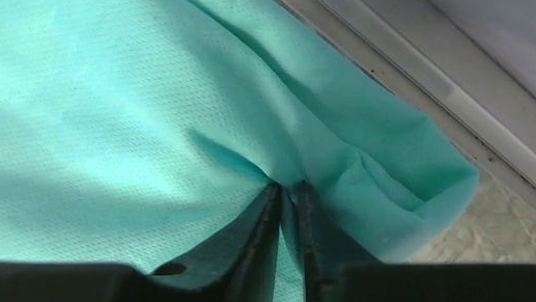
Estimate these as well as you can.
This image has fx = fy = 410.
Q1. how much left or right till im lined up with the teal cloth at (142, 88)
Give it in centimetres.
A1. 4.3 centimetres left.

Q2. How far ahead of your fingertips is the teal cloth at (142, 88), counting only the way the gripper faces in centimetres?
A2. 0.9 centimetres in the pointing direction.

